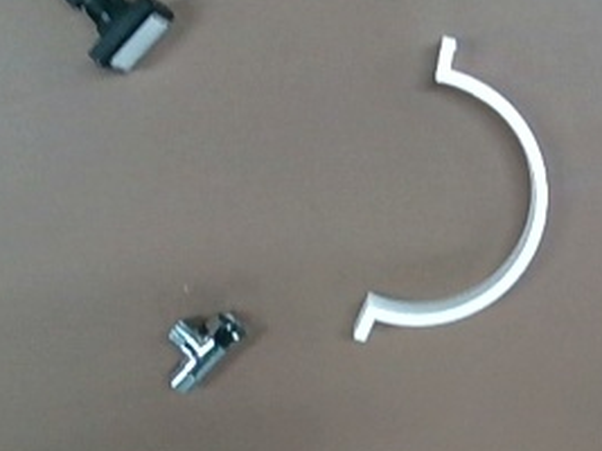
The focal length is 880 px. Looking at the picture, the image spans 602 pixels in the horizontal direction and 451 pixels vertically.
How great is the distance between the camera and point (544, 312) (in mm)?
554

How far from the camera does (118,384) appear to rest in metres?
0.60

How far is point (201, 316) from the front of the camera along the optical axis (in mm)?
583

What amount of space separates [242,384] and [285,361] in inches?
1.32

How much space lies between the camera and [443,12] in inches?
21.02

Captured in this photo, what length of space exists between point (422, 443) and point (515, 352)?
0.288ft

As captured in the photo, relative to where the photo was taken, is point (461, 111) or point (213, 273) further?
point (213, 273)

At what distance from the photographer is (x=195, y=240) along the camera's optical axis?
576 millimetres

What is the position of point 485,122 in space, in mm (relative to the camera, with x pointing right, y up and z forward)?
(116, 64, 540)

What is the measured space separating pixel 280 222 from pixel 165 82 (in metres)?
0.11

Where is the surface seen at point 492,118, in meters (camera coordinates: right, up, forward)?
(0.120, 0.066, 0.539)

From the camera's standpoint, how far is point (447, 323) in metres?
0.56

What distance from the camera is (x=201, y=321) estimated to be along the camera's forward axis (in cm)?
58.3

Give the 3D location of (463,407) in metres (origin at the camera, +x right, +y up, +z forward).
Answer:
(0.109, -0.121, 0.571)

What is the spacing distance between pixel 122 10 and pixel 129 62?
0.03 m

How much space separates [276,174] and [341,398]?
0.15 meters

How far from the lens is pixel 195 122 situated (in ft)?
1.85

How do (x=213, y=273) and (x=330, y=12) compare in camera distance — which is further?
(x=213, y=273)

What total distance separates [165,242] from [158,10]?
145 millimetres

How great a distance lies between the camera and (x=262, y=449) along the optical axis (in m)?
0.59
